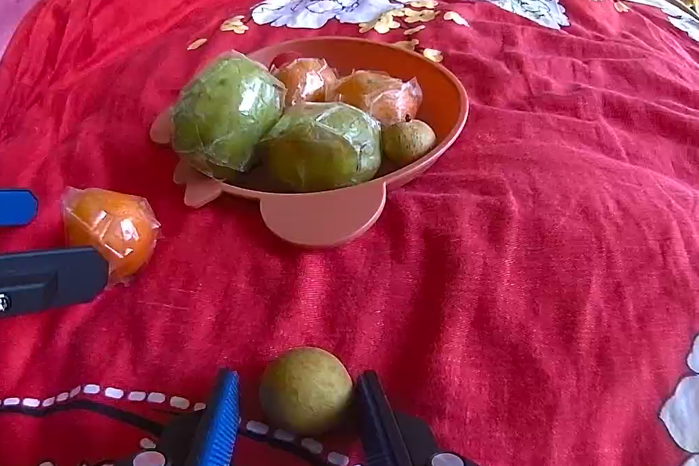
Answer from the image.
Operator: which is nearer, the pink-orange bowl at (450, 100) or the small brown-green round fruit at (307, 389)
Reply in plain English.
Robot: That's the small brown-green round fruit.
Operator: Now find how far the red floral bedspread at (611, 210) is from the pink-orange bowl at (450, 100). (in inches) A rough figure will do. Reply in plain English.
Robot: That's roughly 3 inches.
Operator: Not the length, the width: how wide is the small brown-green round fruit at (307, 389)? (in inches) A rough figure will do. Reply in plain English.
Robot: Looks like 1 inch.
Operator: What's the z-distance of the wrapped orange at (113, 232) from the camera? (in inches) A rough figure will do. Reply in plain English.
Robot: 6 inches from the camera.
